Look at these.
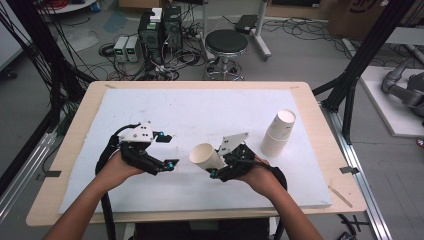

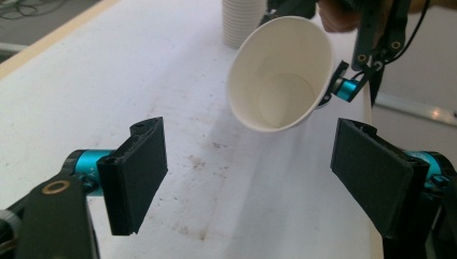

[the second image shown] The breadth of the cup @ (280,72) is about 8.1cm.
